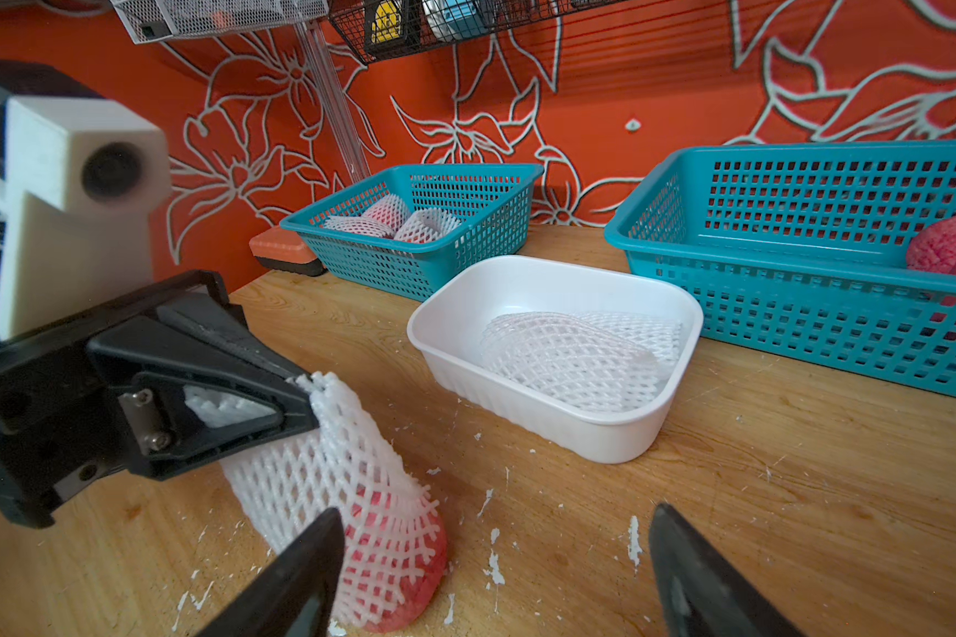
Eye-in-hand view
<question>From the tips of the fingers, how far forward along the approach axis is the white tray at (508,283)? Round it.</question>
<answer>0.36 m.</answer>
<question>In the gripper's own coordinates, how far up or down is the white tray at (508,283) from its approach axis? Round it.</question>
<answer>Down: 0.08 m.</answer>
